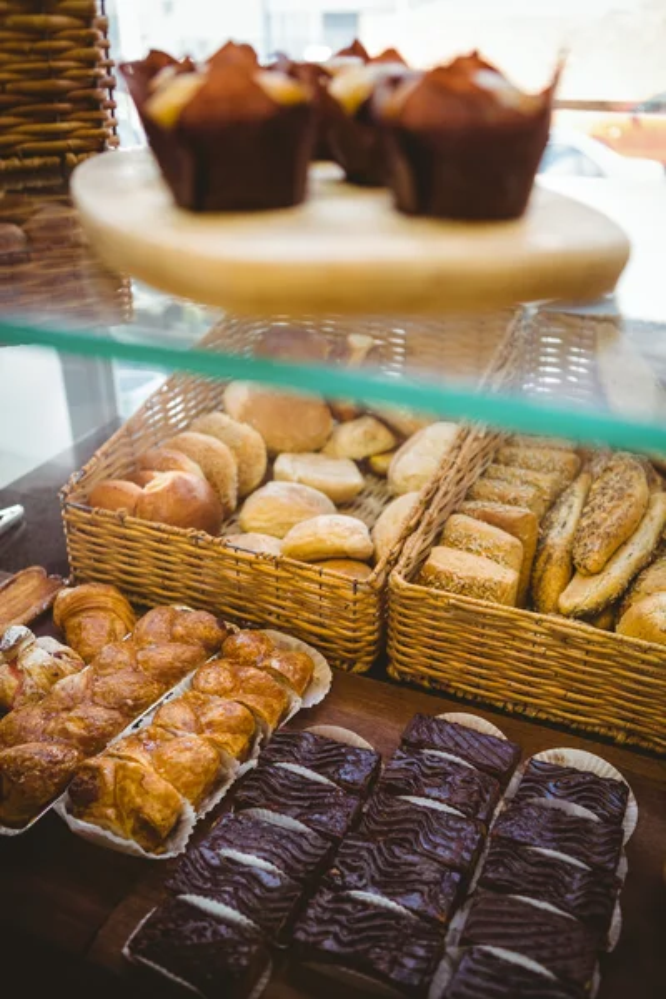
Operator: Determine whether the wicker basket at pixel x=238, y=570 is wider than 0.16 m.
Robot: Yes.
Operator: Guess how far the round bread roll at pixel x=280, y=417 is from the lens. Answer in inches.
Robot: About 55.5 in.
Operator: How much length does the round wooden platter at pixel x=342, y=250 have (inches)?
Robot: About 11.3 in.
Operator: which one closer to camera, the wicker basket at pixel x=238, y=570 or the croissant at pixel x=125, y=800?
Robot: The croissant.
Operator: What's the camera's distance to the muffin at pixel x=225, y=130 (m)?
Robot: About 0.716 m.
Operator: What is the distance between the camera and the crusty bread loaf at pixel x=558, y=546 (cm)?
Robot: About 117.2 cm.
